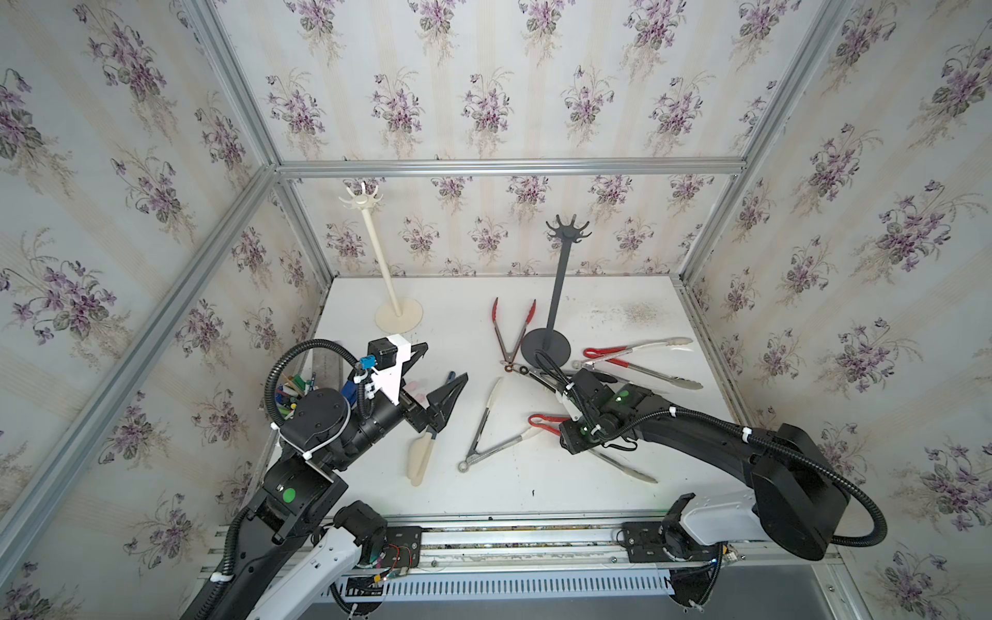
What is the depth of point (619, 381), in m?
0.97
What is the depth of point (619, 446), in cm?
68.4
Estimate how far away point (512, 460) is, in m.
0.86
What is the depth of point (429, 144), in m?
0.95
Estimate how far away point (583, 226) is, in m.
0.76
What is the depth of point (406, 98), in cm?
87.4
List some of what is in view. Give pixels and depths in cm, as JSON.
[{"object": "red tipped steel tongs", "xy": [509, 356], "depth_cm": 102.4}, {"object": "white tipped tongs at right", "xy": [669, 343], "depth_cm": 106.7}, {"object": "cream tipped steel tongs", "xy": [473, 454], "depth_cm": 85.1}, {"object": "cream utensil rack stand", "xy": [397, 316], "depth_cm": 111.8}]
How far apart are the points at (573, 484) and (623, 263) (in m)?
0.73
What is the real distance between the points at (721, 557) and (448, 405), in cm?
61.6
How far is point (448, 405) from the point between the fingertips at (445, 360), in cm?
7.3
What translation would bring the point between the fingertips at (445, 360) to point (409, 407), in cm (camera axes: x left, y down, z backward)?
3.5, 5.1, 9.0
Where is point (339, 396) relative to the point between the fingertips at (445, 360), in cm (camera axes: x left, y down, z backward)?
10.3, 2.3, 14.9
